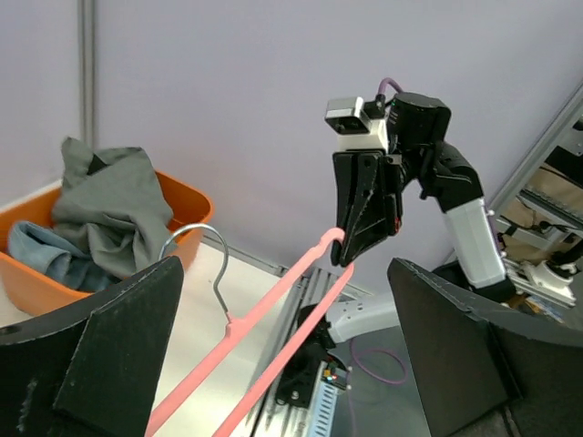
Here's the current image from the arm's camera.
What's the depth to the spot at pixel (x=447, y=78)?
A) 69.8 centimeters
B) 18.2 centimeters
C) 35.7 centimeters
A
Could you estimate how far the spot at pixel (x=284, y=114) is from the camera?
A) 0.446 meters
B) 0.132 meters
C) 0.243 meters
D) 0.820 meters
D
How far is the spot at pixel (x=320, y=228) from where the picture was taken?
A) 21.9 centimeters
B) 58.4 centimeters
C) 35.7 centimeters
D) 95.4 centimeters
D
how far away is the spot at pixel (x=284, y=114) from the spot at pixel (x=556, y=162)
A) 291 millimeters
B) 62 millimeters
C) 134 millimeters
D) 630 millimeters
D
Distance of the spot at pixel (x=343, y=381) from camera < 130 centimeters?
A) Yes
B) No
A
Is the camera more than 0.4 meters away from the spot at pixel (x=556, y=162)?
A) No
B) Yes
B
